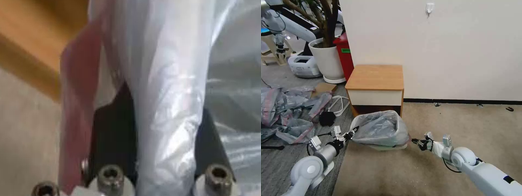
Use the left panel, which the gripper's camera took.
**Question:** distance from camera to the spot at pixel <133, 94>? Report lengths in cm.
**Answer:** Around 10.7 cm

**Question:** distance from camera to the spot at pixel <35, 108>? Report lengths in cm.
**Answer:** Around 53.3 cm

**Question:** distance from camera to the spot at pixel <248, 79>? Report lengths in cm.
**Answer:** Around 15.7 cm

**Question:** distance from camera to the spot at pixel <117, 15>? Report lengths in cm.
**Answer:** Around 12.1 cm

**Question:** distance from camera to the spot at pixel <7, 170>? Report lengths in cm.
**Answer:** Around 46.3 cm

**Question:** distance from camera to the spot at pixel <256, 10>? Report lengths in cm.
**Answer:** Around 14.0 cm

